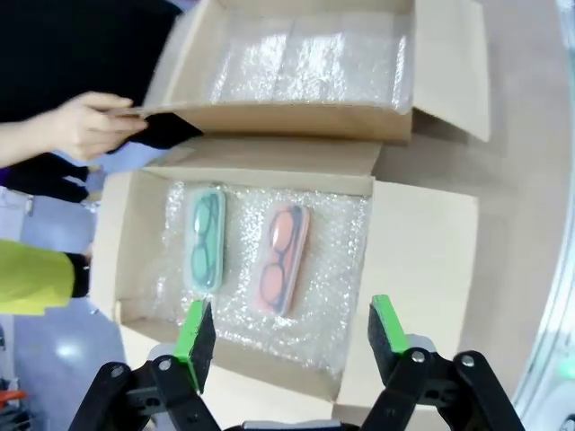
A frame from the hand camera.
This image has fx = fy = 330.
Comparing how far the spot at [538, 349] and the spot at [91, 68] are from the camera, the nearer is the spot at [538, 349].
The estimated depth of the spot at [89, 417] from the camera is 6.9 centimetres.
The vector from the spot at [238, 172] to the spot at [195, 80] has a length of 19.8 centimetres.
